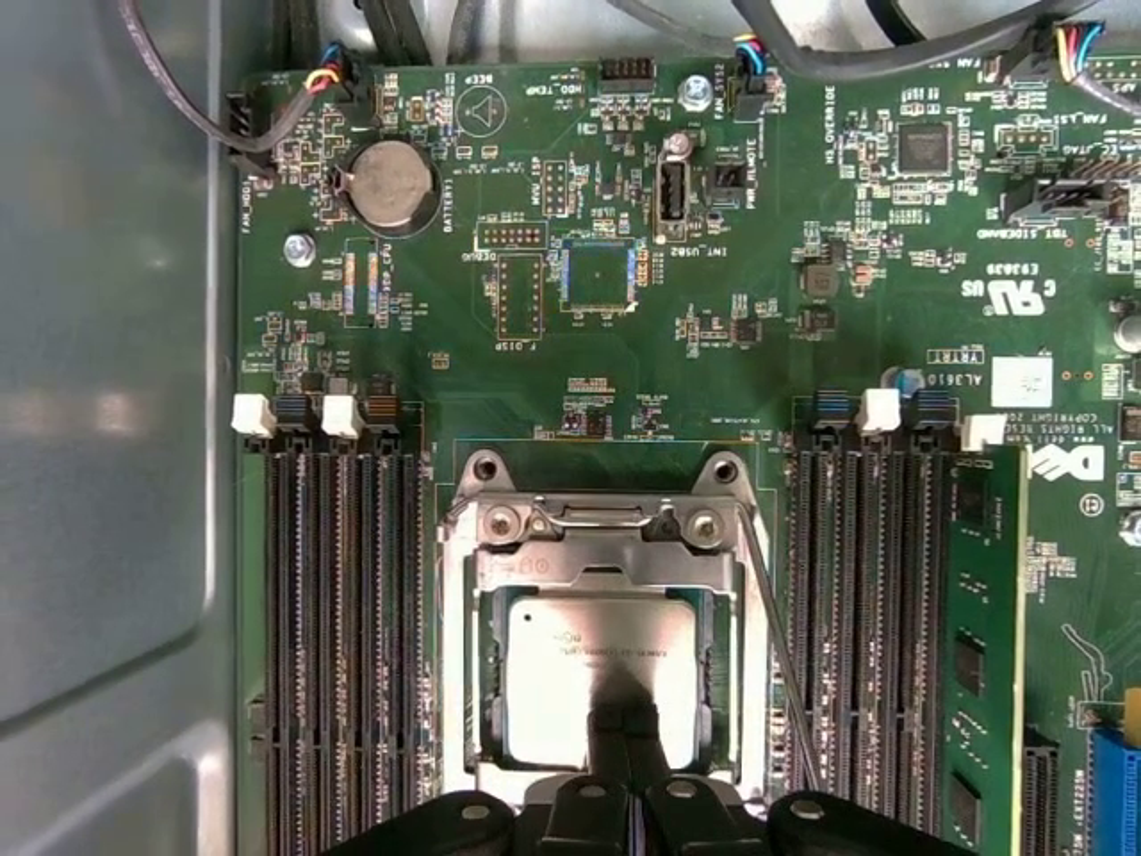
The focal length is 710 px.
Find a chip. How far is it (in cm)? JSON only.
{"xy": [924, 141], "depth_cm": 15.8}
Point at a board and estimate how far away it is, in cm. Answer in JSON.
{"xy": [553, 330], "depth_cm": 16.5}
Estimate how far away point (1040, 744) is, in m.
0.150
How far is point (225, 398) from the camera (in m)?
0.168
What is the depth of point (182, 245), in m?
0.155
